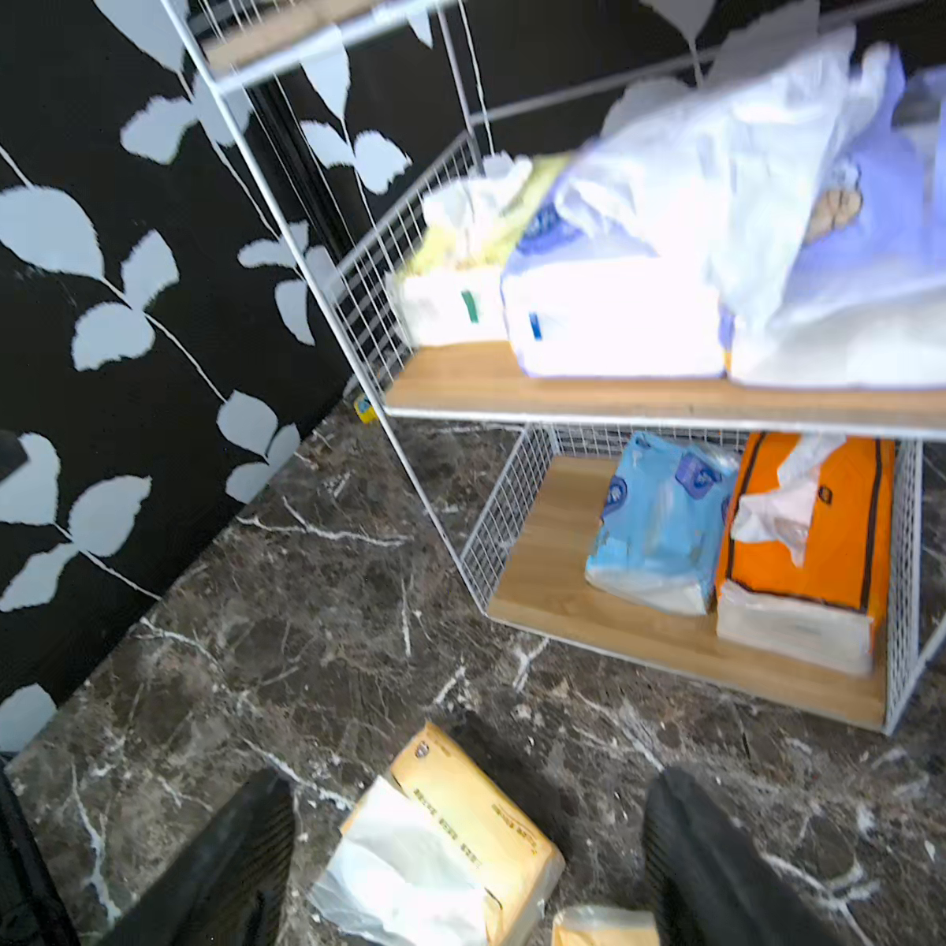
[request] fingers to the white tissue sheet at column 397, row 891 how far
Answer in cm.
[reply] 29.3 centimetres
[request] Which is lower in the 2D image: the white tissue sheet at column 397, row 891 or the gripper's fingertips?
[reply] the white tissue sheet at column 397, row 891
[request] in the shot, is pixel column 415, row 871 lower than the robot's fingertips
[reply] yes
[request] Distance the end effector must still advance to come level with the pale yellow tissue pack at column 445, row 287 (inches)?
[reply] 9.7 inches
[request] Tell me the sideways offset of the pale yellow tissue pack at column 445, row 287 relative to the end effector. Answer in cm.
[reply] left by 1.1 centimetres
